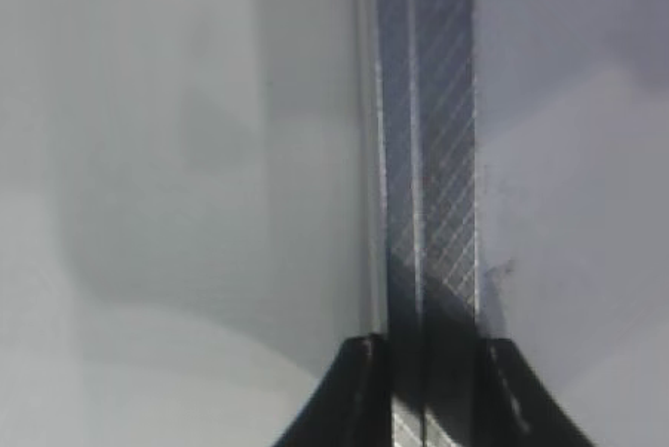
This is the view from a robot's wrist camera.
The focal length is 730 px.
The frame rail at column 424, row 89: offset from the fingertips, in the hand frame? [centimeters] Just the number. Count right and up and forward as positive.
[-0.1, 4.5, 2.3]
